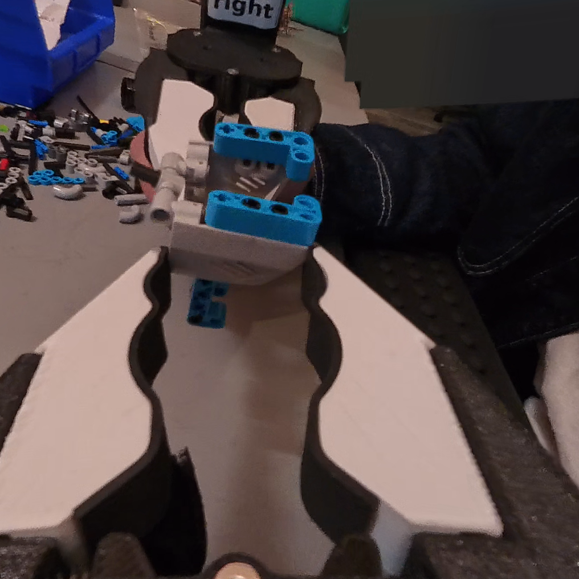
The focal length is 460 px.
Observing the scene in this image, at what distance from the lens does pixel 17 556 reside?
0.05 meters

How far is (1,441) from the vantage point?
68 millimetres

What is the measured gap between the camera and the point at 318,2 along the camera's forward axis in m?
1.23

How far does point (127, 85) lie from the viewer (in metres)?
0.46

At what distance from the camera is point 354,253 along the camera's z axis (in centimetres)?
37.8

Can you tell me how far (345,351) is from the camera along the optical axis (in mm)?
94

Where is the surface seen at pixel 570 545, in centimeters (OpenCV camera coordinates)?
(3.6, 3.3, 6.4)

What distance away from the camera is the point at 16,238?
0.908ft

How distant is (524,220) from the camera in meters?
0.36

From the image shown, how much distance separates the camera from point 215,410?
0.766 feet
